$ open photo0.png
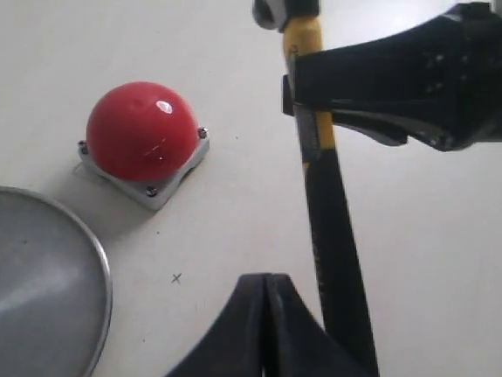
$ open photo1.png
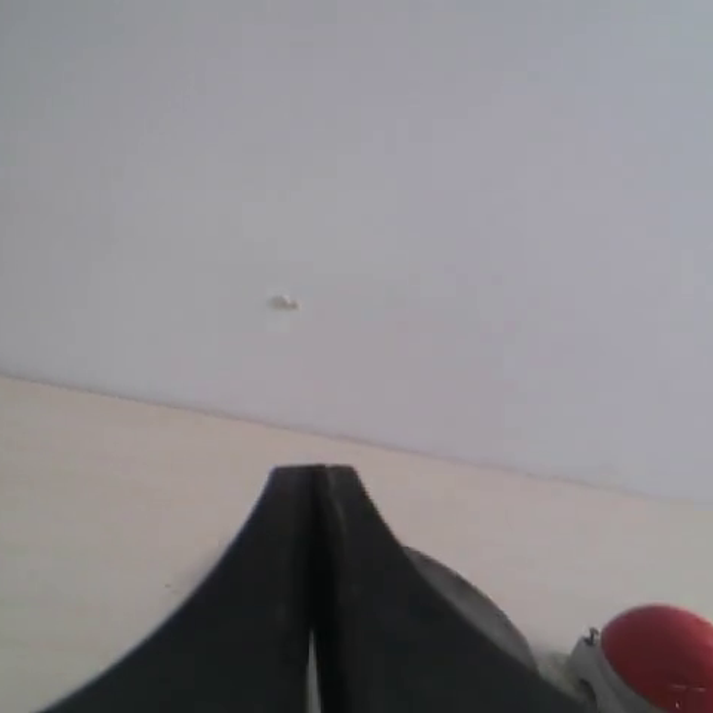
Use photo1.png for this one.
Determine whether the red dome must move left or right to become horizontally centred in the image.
left
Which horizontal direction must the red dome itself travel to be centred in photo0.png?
right
